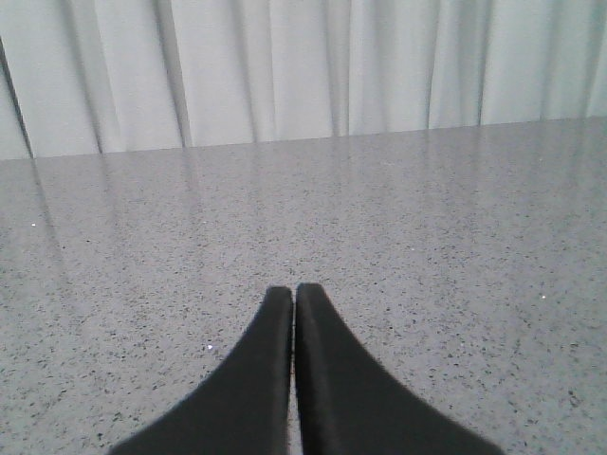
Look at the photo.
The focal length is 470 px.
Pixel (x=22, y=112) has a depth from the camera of 71.5 centimetres.
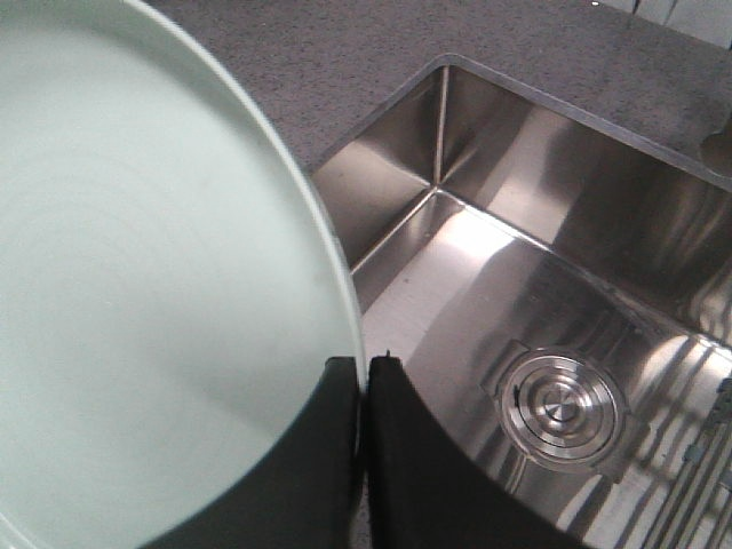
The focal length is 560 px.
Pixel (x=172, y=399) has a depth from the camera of 15.4 centimetres.
